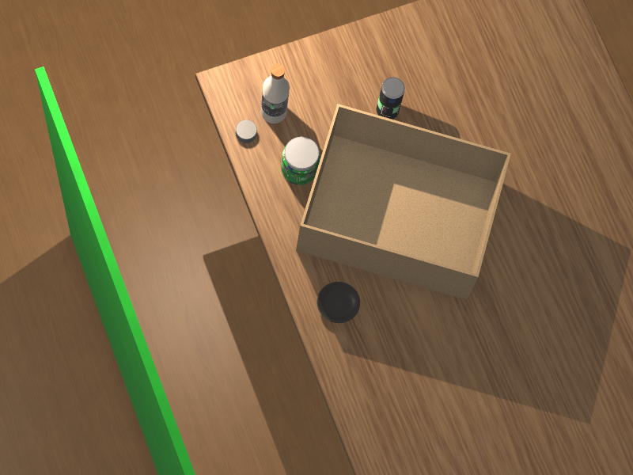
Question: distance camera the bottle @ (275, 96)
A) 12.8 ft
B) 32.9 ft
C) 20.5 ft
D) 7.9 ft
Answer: A

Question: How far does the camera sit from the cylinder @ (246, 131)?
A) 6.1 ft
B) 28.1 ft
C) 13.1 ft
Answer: C

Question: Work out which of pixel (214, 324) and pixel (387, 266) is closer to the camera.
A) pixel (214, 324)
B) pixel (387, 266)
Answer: B

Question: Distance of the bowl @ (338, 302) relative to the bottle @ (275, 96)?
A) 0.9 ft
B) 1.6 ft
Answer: B

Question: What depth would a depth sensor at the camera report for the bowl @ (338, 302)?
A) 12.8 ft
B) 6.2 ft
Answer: A

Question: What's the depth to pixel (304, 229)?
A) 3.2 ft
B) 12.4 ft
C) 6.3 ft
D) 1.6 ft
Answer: B

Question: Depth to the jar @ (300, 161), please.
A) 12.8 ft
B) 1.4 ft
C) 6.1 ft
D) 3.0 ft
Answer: A

